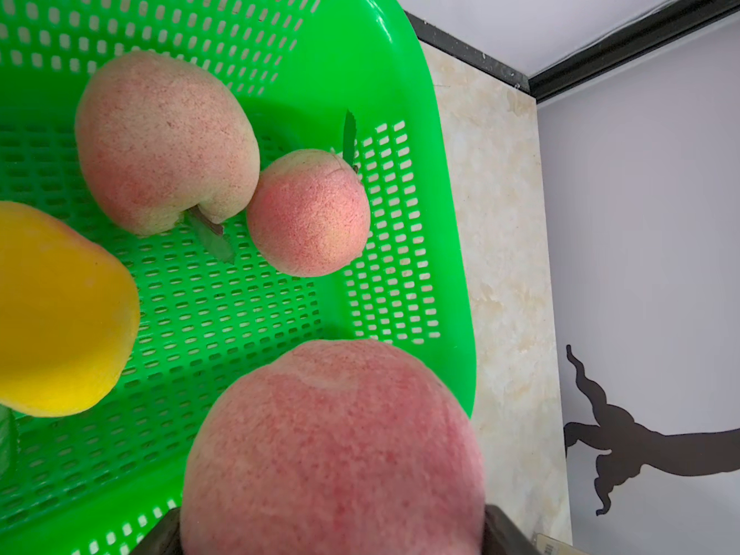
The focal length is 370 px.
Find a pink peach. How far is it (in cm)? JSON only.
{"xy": [332, 490], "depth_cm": 7.1}
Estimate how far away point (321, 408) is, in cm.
7.8
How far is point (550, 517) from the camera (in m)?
0.509
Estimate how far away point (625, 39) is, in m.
0.494
